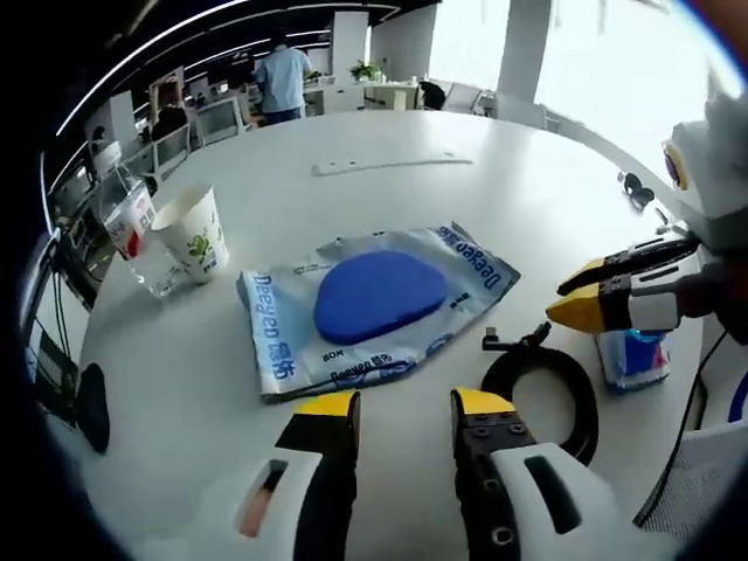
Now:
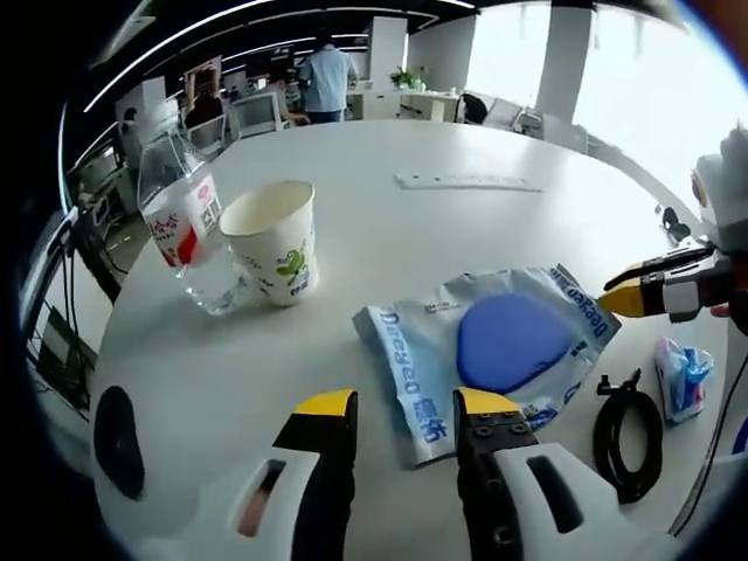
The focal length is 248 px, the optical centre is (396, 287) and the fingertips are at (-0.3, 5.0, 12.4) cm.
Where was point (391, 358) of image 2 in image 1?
[252, 308]
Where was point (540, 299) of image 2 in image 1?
[421, 256]
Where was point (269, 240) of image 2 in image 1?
[178, 229]
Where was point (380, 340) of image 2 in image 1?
[247, 296]
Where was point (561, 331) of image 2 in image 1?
[438, 283]
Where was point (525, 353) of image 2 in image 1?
[388, 305]
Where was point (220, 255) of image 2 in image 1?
[154, 247]
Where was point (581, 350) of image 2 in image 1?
[461, 301]
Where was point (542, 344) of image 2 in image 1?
[412, 296]
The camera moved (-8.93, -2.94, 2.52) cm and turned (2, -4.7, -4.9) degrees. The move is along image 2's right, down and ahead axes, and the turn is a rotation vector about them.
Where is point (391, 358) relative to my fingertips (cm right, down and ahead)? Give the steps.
In image 1: (252, 308)
Lens distortion: too large to triangulate
Depth ≈ 14.1 cm
Right of the camera = (x − centre x) × depth ÷ focal length = (391 − 396) × 14.1 ÷ 248 = -0.3 cm
Down from the camera = (y − centre y) × depth ÷ focal length = (358 − 287) × 14.1 ÷ 248 = 4.0 cm
Offset = (right, down, depth) − fingertips = (-0.3, 4.0, 14.1) − (-0.3, 5.0, 12.4) = (0.0, -1.0, 1.7) cm
Between the fingers? no
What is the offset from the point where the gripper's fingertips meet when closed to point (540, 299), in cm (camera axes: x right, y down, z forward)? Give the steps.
In image 1: (421, 256)
Lens distortion: too large to triangulate
Depth ≈ 19.6 cm
Right of the camera ≈ 13.0 cm
Down from the camera ≈ 1.1 cm
Offset = (right, down, depth) − fingertips = (13.0, 1.1, 19.6) − (-0.3, 5.0, 12.4) = (13.3, -3.9, 7.2) cm
Between the fingers? no
